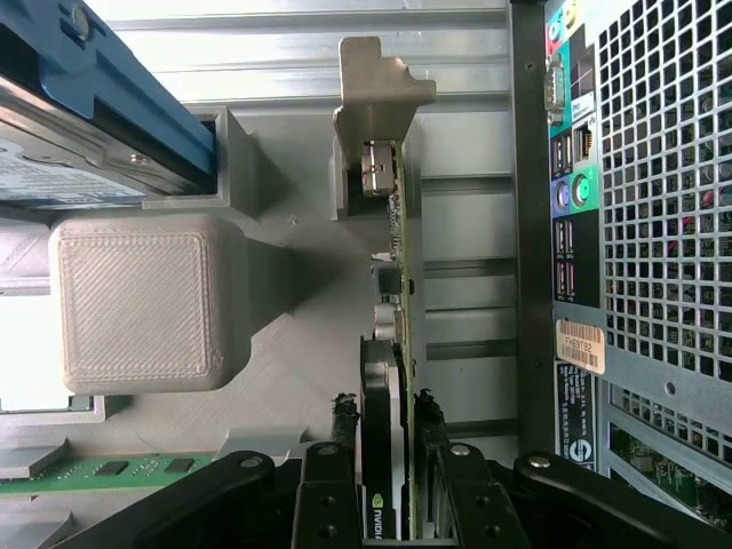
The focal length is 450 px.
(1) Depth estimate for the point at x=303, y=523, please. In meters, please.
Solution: approx. 0.075 m
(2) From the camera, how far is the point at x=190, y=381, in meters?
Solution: approx. 0.071 m
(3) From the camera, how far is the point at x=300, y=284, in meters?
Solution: approx. 0.212 m
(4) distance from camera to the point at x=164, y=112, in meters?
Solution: approx. 0.127 m
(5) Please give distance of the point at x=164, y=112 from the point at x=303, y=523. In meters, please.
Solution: approx. 0.113 m
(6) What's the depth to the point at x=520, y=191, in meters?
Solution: approx. 0.199 m
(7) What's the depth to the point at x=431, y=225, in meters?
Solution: approx. 0.217 m
